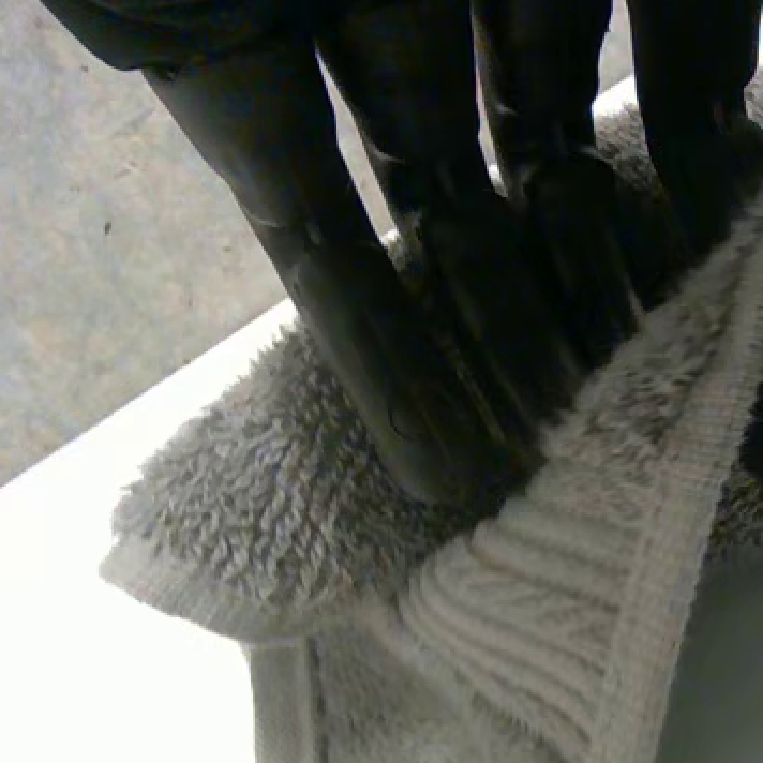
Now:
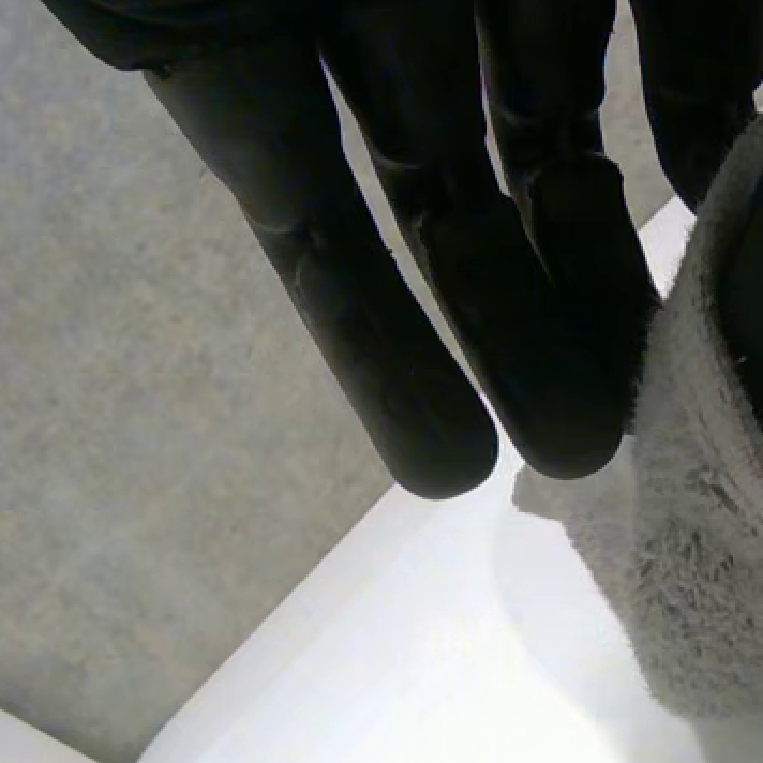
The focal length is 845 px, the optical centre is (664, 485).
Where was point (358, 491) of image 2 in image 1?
[109, 385]
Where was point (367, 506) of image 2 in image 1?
[118, 405]
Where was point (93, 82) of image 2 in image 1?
out of view
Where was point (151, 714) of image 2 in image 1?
out of view
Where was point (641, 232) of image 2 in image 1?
hidden
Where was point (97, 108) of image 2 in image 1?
out of view
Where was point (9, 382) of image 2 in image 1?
out of view
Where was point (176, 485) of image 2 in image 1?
out of view
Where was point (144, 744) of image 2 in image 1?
out of view
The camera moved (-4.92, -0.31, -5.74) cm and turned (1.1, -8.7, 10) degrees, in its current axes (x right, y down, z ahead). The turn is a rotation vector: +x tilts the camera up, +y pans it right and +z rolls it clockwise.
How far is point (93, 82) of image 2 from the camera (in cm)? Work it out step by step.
Same point in image 1: out of view, so can't triangulate
Depth by eye ≈ 57.4 cm
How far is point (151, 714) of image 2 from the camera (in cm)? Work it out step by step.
Same point in image 1: out of view, so can't triangulate
Depth by eye ≈ 66.5 cm
